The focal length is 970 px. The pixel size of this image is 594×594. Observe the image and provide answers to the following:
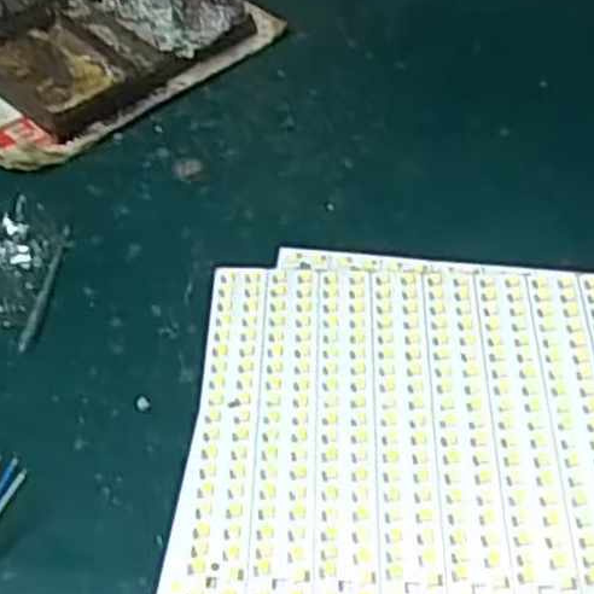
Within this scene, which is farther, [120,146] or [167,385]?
[120,146]

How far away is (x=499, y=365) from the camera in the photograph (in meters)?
0.313

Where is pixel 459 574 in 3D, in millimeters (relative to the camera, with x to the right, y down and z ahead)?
(45, 76, 263)

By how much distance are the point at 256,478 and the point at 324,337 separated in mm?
59

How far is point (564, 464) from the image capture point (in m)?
0.287

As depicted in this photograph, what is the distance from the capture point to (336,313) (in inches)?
12.94

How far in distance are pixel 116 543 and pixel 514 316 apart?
15.0 cm

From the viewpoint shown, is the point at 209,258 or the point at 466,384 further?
the point at 209,258

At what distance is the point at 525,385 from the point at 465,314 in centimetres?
3.4

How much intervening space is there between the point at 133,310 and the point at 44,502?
7.8 cm

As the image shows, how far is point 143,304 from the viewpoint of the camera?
1.098ft

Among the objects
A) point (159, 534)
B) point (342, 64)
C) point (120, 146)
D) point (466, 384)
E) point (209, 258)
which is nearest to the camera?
point (159, 534)

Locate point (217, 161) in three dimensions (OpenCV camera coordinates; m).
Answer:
(-0.032, -0.054, 0.386)

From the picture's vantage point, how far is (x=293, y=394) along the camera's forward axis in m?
0.306

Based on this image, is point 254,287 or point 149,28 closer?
point 254,287

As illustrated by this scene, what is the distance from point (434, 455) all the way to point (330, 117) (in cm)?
17.0

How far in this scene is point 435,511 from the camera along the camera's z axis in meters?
0.277

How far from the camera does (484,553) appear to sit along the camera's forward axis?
0.878ft

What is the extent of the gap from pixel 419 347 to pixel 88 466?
4.44 inches

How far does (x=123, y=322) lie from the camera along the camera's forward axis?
1.079 feet

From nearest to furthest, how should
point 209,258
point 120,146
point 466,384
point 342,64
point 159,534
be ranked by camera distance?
1. point 159,534
2. point 466,384
3. point 209,258
4. point 120,146
5. point 342,64

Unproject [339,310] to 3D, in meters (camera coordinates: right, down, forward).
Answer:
(0.015, 0.005, 0.329)

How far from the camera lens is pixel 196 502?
279 millimetres
